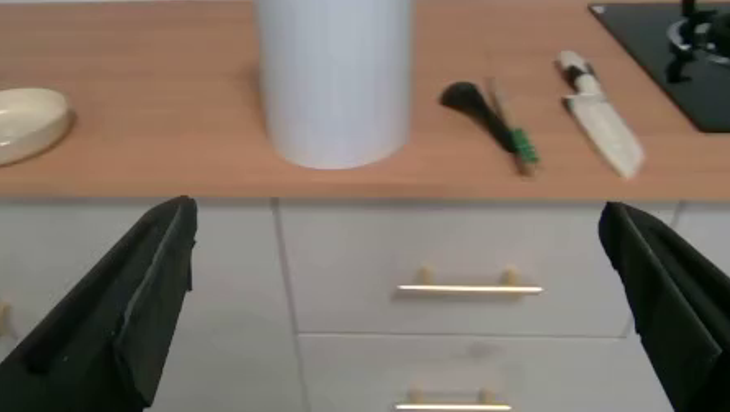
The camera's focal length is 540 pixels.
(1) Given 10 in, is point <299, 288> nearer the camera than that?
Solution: no
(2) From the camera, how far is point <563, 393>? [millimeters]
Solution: approximately 723 mm
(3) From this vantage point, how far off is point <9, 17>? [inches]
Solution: approximately 35.8 in
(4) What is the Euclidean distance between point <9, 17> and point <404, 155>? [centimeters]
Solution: approximately 78.4 cm
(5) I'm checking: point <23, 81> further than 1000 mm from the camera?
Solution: no
